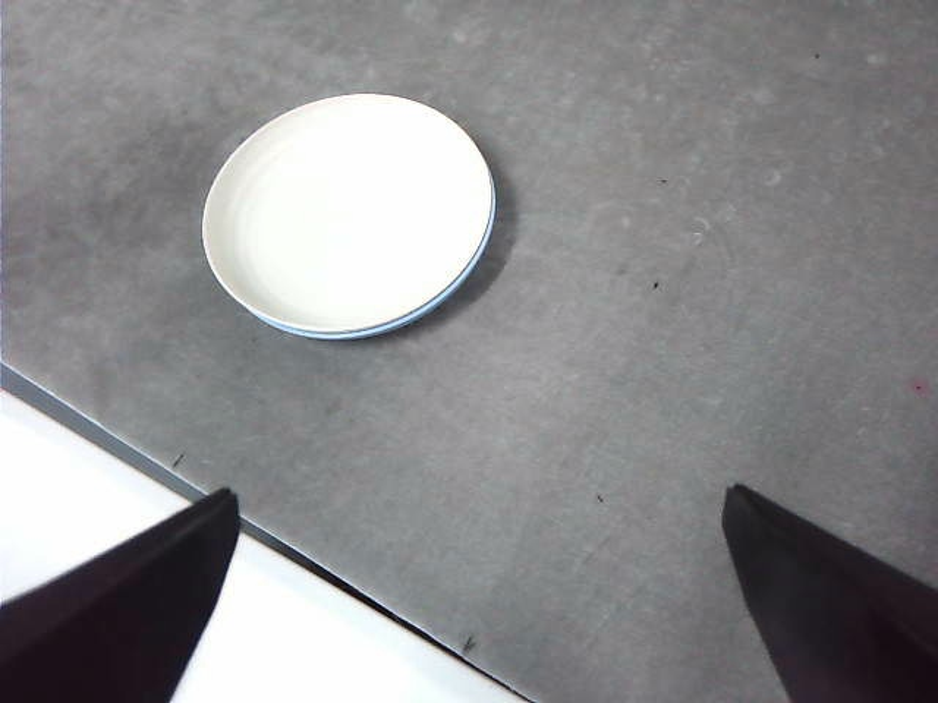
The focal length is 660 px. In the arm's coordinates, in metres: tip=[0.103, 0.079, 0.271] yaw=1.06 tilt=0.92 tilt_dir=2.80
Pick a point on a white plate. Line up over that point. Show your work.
White plate: pixel (348, 214)
Going straight down, the gripper lands at: (580, 657)
Gap right in the image ~ -0.150 m
Gap up in the image ~ 0.296 m
Image right, in the arm's axes = (cos(yaw), sin(yaw)) = (cos(1.06), sin(1.06)) = (0.489, 0.872)
Image up, in the arm's axes = (-sin(yaw), cos(yaw)) = (-0.872, 0.489)
Move = gap right * image right + gap up * image up = -0.150 * (0.489, 0.872) + 0.296 * (-0.872, 0.489) = (-0.331, 0.014) m
Target = tip + move = (0.103, 0.079) + (-0.331, 0.014) = (-0.228, 0.093) m
Length of the move = sqrt((-0.331)**2 + 0.014**2) = 0.331 m
Lined up before the move (within 0.02 m)? 0.331 >= 0.02, so no
